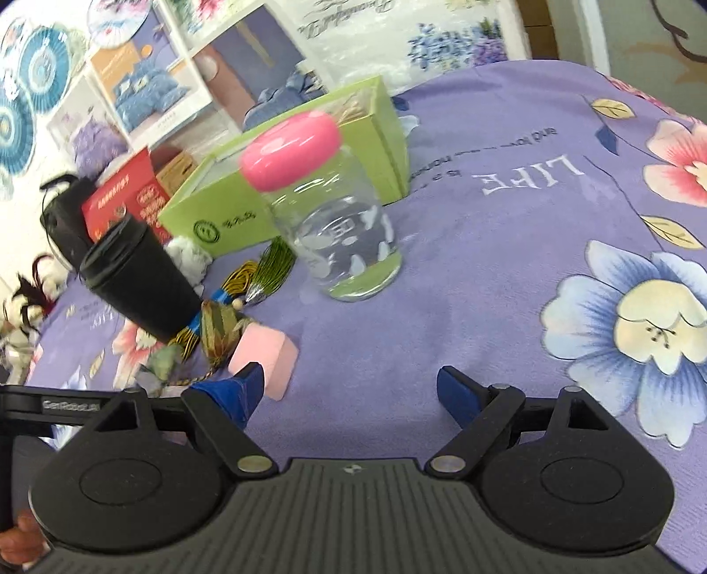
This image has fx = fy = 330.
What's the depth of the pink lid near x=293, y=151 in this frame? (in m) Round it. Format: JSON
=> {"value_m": 0.16}
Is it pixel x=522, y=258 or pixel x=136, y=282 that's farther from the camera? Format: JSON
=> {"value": "pixel x=136, y=282"}
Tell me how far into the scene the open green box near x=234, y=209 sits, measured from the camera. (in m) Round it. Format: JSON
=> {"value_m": 0.32}
